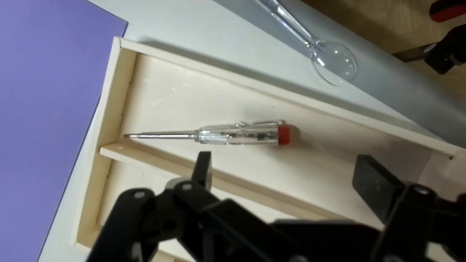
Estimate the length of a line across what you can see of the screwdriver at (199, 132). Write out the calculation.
True size ~ 12.7 cm
Edge pixels: (141, 132), (291, 132)
Size in the image = 291 - 141 = 150 px
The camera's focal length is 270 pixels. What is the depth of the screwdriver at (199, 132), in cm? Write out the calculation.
Depth = focal length * true size / size in the image = 270 * 12.7 / 150 = 22.9 cm
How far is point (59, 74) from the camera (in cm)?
23.2
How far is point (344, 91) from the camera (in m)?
0.208
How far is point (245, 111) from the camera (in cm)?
21.7
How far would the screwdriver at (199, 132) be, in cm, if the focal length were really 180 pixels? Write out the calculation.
Depth = focal length * true size / size in the image = 180 * 12.7 / 150 = 15.2 cm
